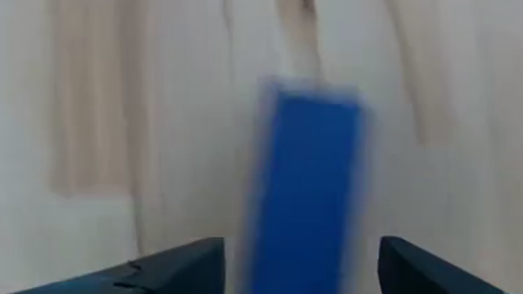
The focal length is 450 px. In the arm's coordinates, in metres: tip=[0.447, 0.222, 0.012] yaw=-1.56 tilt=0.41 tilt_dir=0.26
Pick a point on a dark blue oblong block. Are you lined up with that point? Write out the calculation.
Dark blue oblong block: at (297, 253)
Going straight down, the gripper lands at: (303, 255)
Error right in the picture ≈ -0.002 m
Error up in the picture ≈ 0.001 m
Picture right, in the arm's axes = (cos(yaw), sin(yaw)) = (cos(-1.56), sin(-1.56)) = (0.011, -1.000)
Picture up, in the arm's axes = (-sin(yaw), cos(yaw)) = (1.000, 0.011)
Move = error right × picture right + error up × picture up = -0.002 × (0.011, -1.000) + 0.001 × (1.000, 0.011) = (0.001, 0.002) m
Goal = tip + move = (0.447, 0.222) + (0.001, 0.002) = (0.448, 0.224) m
Distance to move = √(0.001² + 0.002²) = 0.002 m
Lined up (within 0.02 m)? 0.002 < 0.02, so yes
